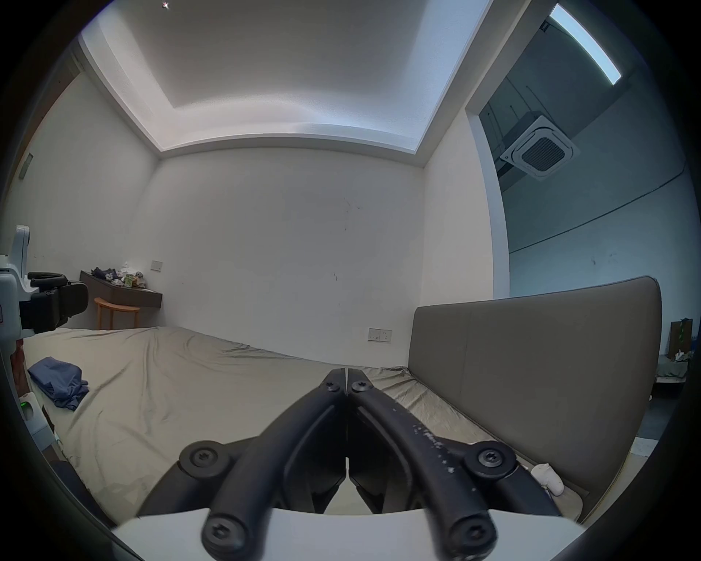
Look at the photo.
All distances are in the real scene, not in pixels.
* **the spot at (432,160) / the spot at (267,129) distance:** 1.66 metres
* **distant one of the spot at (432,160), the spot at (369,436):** the spot at (432,160)
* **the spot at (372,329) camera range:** 1.52 metres
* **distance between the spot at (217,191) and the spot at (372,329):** 1.88 metres
